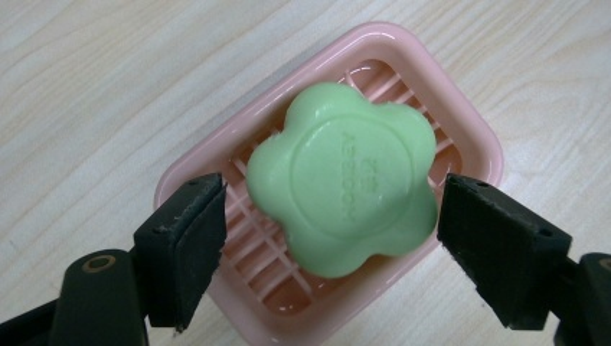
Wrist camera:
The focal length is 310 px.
- Ranking the pink soap dish near column 286, row 306 and the green soap near column 337, row 170 by distance from the camera, which comes out farther? Format: JSON
- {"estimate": "pink soap dish"}
- Not the length, the width: how wide is the green soap near column 337, row 170, in centimeters? Format: JSON
- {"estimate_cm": 6}
- dist the green soap near column 337, row 170 to the pink soap dish near column 286, row 306, in centimeters? Format: JSON
- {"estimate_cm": 7}
